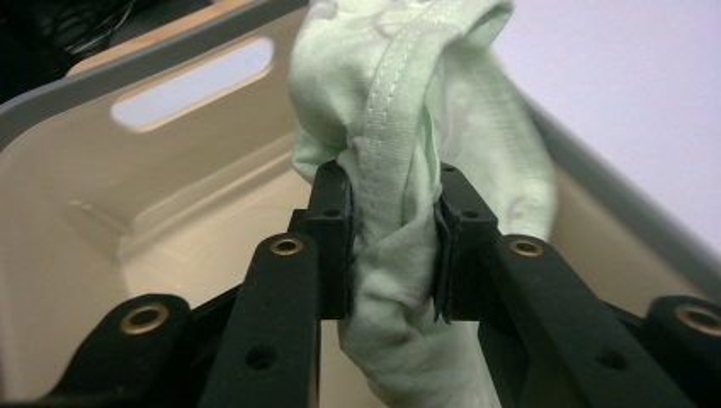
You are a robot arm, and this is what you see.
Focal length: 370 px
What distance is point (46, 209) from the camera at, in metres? 0.164
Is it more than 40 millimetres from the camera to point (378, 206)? Yes
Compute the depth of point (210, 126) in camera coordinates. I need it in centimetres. 20.2
